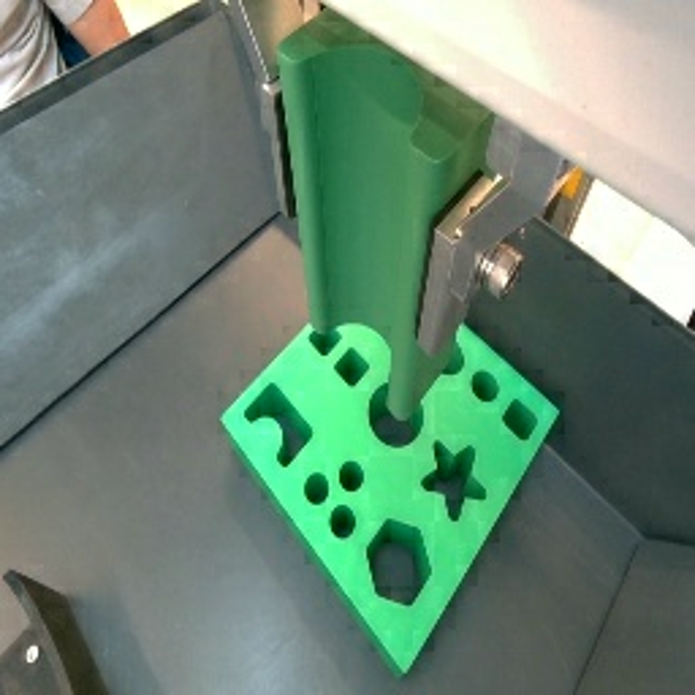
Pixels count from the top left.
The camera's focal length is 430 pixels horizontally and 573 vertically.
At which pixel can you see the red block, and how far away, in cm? I can't find the red block in this picture.
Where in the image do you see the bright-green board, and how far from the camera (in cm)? [411, 557], 39 cm
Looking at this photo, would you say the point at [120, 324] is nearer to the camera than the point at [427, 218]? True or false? false
